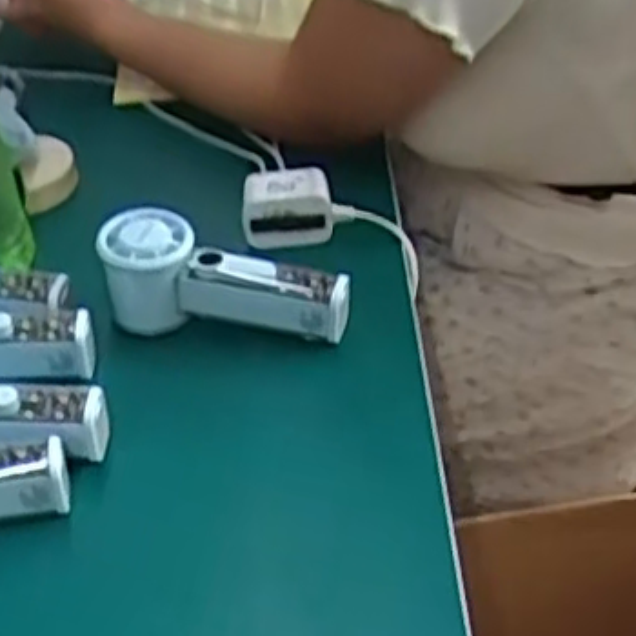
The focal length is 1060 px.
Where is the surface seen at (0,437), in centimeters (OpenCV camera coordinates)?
(-16.6, 6.3, 55.7)

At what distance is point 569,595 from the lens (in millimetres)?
1008

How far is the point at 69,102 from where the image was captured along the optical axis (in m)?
0.85

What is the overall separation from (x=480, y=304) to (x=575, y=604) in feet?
1.11

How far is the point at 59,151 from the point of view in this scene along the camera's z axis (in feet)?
2.61

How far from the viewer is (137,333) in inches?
26.28

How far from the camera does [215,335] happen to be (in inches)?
25.92

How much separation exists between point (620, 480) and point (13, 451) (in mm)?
643

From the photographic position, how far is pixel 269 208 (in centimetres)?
70.4

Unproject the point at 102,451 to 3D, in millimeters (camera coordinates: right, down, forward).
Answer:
(-117, 73, 574)

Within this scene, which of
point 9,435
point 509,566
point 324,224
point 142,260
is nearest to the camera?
point 9,435

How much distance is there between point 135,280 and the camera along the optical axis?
2.112ft

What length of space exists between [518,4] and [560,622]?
0.64 m

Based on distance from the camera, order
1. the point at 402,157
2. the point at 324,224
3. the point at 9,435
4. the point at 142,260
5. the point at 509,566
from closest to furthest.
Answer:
the point at 9,435 < the point at 142,260 < the point at 324,224 < the point at 402,157 < the point at 509,566

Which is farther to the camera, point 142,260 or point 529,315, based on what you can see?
point 529,315

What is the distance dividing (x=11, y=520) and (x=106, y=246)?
17.9 centimetres

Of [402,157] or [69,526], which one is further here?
[402,157]

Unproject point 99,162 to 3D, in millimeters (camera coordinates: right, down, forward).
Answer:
(-166, -117, 814)

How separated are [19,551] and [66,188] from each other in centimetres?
32.8

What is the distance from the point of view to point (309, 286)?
2.050ft

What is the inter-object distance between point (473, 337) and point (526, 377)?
0.06 m

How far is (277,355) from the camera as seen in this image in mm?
642

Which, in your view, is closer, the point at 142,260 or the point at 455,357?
the point at 142,260
